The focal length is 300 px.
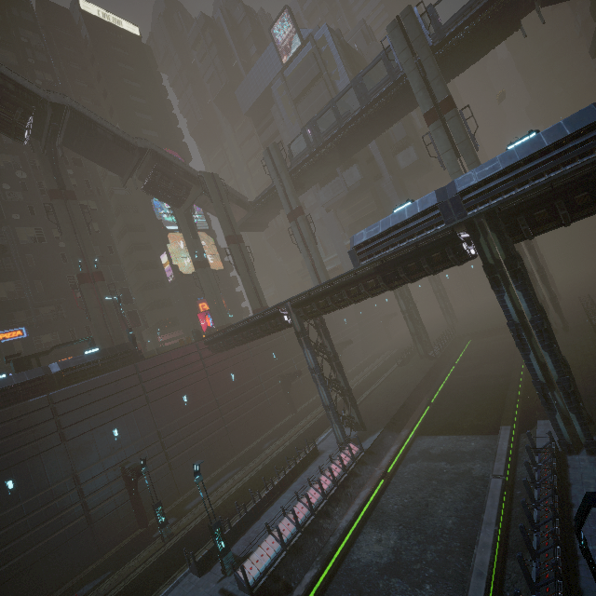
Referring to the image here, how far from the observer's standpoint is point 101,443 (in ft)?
74.6

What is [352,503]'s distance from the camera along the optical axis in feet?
55.6

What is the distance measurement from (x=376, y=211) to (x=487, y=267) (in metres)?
30.2

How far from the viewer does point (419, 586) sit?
11.8 meters

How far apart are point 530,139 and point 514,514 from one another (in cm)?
1627

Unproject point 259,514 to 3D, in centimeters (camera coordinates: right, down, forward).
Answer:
(-240, 1342, 1847)

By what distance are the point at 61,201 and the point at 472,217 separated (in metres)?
36.0

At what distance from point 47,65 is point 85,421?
45.5 meters

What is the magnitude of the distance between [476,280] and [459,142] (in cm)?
5179

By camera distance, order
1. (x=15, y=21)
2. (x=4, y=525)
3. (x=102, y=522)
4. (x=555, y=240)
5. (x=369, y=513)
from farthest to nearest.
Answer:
(x=555, y=240) > (x=15, y=21) > (x=102, y=522) > (x=4, y=525) > (x=369, y=513)

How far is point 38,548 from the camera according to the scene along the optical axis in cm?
1875

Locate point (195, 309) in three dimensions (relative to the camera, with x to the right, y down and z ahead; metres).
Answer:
(-14.86, 1.68, 43.03)

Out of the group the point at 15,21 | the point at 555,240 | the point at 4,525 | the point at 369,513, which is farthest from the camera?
the point at 555,240

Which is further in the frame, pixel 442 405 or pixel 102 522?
pixel 442 405

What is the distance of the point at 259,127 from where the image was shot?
5747cm

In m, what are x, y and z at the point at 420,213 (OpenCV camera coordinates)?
(6.23, -4.29, 15.16)

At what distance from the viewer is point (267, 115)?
183 feet

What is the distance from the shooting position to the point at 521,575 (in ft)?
34.7

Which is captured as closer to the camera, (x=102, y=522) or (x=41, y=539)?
(x=41, y=539)

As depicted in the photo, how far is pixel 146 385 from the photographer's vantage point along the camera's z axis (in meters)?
26.0

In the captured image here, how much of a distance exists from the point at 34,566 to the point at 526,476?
95.3ft

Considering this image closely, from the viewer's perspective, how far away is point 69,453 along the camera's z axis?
21.3m

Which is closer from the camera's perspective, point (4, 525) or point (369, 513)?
point (369, 513)
